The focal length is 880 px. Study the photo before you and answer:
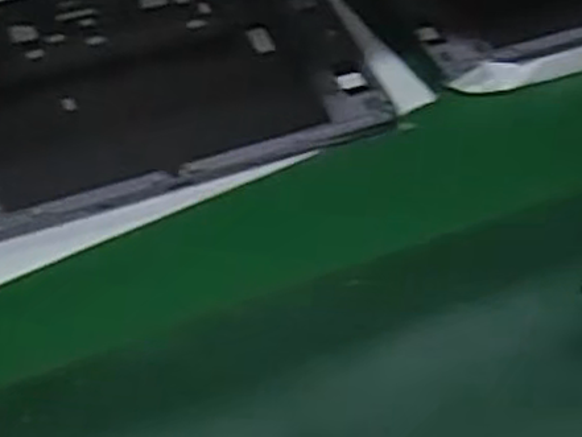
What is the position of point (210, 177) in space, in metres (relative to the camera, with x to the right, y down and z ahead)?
(-0.041, -0.021, 0.466)

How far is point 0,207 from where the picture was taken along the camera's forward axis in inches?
17.84

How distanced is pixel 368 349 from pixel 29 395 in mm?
155

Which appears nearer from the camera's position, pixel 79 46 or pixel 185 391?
pixel 185 391

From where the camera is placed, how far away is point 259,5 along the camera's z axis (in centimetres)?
55.2

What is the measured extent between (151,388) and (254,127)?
0.160m

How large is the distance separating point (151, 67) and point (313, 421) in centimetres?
22.8

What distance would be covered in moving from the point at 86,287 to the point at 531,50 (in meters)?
0.292

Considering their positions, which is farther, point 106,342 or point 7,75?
point 7,75

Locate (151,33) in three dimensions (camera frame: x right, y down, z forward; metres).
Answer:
(-0.081, -0.108, 0.540)

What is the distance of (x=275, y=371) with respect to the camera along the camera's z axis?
42.3cm

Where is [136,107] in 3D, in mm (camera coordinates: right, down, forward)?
(-84, -60, 502)

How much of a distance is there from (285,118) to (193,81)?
60mm

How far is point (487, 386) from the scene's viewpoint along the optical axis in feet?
1.350

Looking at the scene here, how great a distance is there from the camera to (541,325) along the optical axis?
0.413 metres

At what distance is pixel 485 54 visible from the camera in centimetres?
52.3

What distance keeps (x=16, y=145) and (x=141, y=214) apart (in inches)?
3.20

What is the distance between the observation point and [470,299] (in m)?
0.423

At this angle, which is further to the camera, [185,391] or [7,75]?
[7,75]

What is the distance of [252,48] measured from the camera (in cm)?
53.3

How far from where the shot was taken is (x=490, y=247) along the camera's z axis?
0.436 metres
